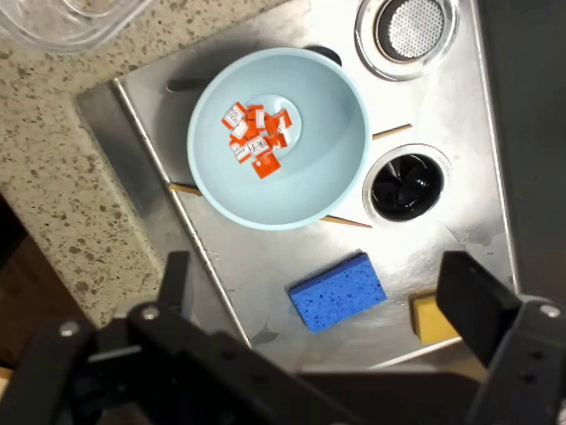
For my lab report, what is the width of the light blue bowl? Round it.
Maybe 0.18 meters.
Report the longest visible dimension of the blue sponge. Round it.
around 0.12 meters
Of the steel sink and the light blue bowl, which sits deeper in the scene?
I think the steel sink.
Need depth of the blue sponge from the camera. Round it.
0.61 meters from the camera.
